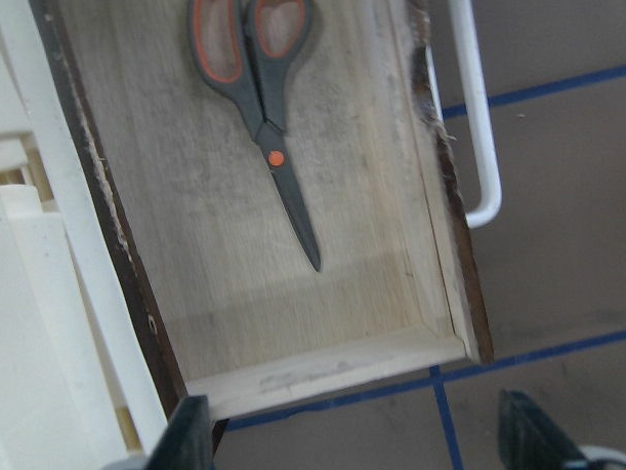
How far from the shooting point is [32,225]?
0.600 feet

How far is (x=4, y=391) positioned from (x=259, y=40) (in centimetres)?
23.0

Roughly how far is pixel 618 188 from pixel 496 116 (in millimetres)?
130

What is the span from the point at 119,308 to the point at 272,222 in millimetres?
120

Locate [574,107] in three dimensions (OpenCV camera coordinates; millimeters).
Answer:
(232, -113, 420)

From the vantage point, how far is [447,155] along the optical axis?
252 mm

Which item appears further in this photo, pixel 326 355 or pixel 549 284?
pixel 549 284

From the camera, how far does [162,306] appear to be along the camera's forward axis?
1.043ft

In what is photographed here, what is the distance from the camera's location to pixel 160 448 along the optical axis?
0.379 ft

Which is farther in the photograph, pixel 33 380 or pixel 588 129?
pixel 588 129

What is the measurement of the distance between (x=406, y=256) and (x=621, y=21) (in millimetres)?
299

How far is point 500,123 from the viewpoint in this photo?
42.4cm

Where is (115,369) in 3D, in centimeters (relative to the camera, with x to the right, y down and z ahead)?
(-8.8, 6.0, 21.3)

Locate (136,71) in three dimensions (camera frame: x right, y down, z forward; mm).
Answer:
(-111, -103, 300)

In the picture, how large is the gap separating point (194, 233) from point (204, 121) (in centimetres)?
7.3

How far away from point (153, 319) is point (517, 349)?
353mm

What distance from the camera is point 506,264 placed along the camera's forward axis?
1.446 ft

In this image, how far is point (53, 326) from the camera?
0.183 m

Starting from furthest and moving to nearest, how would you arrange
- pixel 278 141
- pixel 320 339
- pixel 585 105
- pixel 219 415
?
pixel 585 105 → pixel 320 339 → pixel 278 141 → pixel 219 415

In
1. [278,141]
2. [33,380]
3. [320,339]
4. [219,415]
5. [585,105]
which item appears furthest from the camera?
[585,105]

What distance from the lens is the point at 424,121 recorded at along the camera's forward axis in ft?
0.847

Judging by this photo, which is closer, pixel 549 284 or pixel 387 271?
pixel 387 271

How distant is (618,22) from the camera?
0.409 metres
